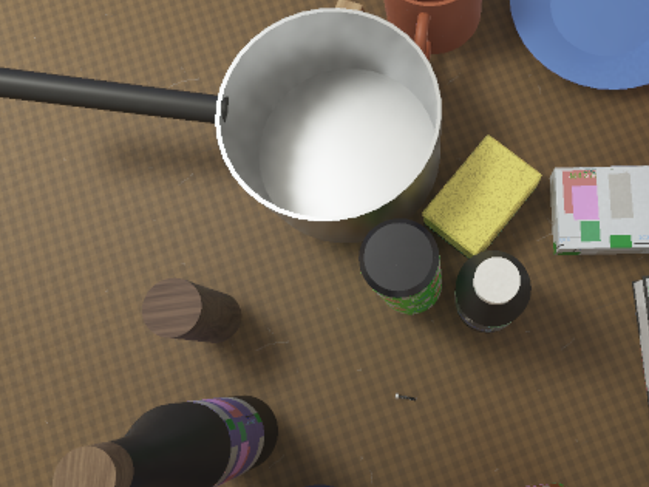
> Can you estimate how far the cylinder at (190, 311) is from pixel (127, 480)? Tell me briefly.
approx 16.2 cm
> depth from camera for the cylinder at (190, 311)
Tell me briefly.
The camera is 48.4 cm from the cylinder at (190, 311).
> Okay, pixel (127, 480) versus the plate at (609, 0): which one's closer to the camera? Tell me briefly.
Pixel (127, 480) is the nearer one.
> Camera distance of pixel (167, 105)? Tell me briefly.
Somewhere near 50.8 cm.
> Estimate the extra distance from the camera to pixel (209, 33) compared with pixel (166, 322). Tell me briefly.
By about 14.3 cm.
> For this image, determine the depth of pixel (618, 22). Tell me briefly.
It's about 55.0 cm away.
